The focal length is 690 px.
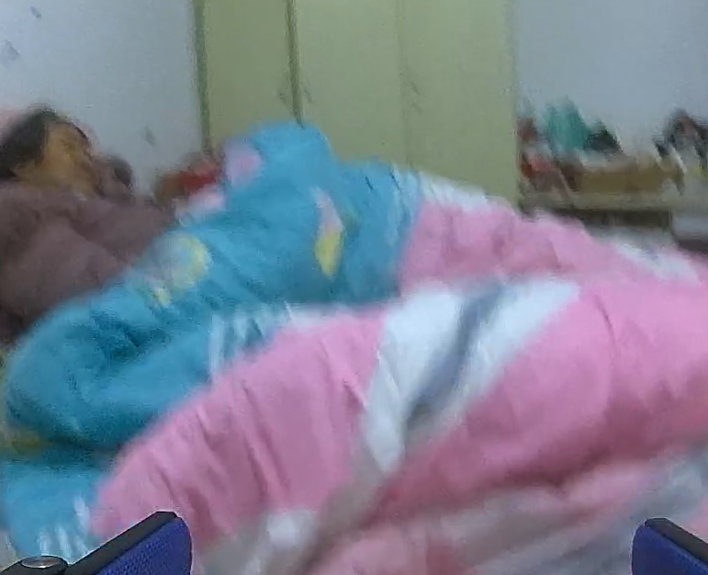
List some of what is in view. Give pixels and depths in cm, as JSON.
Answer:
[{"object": "pink quilt", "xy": [593, 382], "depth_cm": 55.5}]

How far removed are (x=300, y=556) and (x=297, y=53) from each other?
1.899 meters

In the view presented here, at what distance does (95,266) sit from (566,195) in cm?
162.7

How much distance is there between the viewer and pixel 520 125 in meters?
2.411

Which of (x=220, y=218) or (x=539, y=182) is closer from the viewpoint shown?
(x=220, y=218)

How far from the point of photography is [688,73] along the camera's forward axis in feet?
7.380

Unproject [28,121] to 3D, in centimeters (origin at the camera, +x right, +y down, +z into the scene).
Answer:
(-61.8, -32.5, 118.5)

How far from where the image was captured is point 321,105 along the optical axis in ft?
7.221

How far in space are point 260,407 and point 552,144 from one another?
2.098 meters

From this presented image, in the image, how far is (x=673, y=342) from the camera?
1.893ft

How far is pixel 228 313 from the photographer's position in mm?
730

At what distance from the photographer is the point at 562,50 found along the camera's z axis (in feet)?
7.782

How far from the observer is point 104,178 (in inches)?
49.66

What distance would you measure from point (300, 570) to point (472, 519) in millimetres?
153

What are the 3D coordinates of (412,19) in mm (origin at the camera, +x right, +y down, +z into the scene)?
(176, -871, 2114)

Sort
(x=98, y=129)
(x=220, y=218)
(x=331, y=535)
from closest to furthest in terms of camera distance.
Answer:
(x=331, y=535) < (x=220, y=218) < (x=98, y=129)

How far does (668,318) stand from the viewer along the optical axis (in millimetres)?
596

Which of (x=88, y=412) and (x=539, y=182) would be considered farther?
(x=539, y=182)
